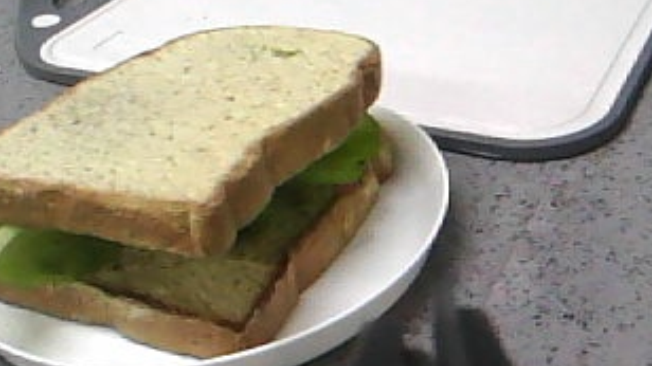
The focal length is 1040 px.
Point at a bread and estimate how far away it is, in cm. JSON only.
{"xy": [145, 157], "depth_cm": 32.6}
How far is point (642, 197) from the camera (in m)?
0.41
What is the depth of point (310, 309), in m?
0.35
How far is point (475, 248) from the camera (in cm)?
38.6
